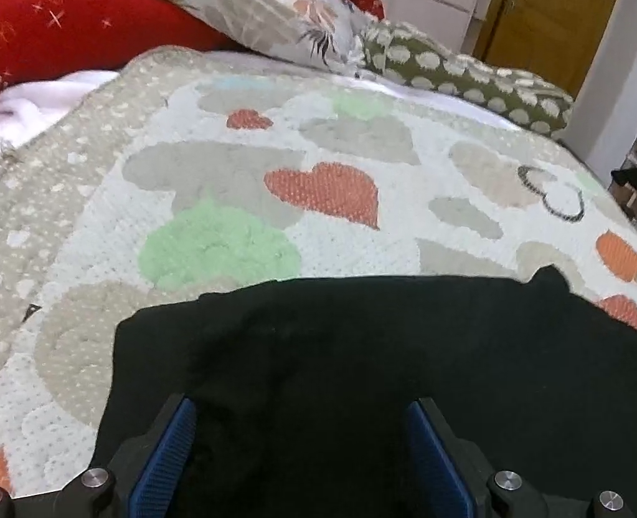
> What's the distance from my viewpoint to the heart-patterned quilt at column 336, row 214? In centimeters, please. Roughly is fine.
28
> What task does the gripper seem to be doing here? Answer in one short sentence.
It seems to be handling a piece of black cloth on a bed.
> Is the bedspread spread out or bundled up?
Spread out over the bed
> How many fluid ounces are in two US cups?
16 fluid ounces
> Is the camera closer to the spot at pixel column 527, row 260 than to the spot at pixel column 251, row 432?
No
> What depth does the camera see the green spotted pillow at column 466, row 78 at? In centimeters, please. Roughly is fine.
59
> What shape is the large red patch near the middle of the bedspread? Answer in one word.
Heart
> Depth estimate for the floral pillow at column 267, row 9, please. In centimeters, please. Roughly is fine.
50
